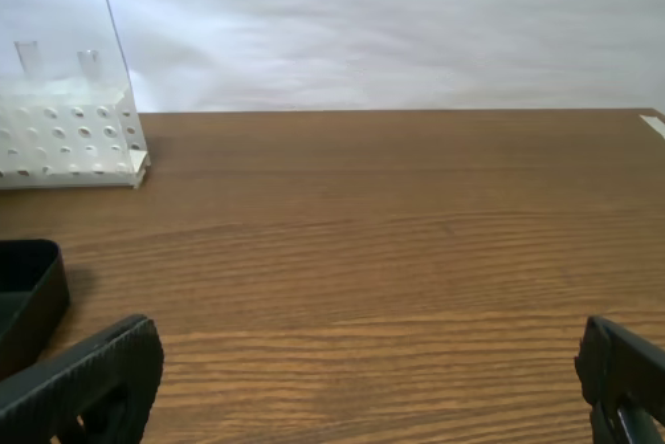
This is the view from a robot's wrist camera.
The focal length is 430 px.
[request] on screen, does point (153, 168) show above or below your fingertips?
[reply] In the photo, point (153, 168) is above the fingertips.
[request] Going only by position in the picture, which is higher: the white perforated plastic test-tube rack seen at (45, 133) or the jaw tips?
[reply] In the picture, the white perforated plastic test-tube rack seen at (45, 133) appears higher than the jaw tips.
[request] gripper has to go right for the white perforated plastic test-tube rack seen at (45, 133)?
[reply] no
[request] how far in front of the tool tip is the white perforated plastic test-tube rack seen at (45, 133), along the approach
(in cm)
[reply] That'd be 28.1 centimetres.
